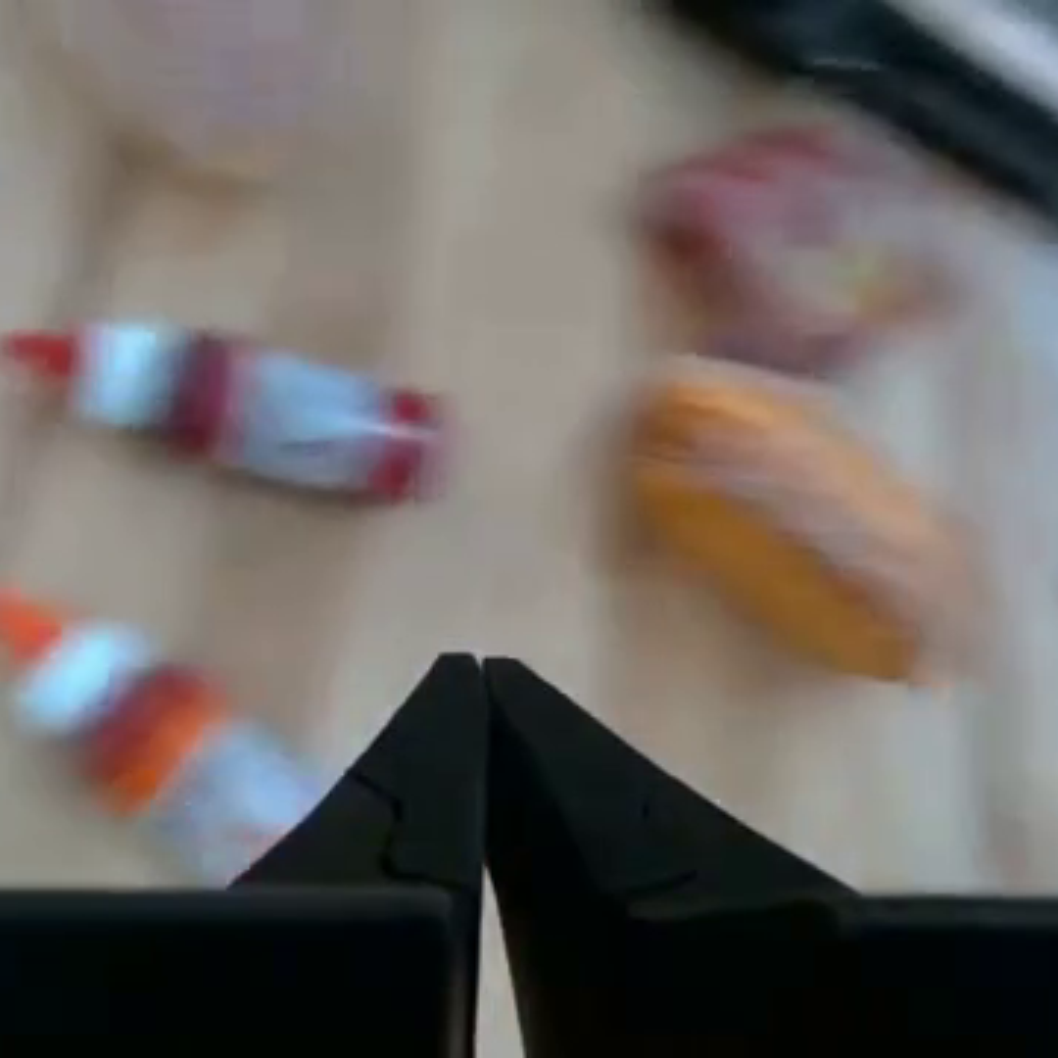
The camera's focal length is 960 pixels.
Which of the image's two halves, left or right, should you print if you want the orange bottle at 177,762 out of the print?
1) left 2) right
2)
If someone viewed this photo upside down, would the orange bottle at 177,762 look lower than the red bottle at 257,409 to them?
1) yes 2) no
2)
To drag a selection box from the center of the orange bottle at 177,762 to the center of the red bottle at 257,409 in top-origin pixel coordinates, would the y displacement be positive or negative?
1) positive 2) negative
2)
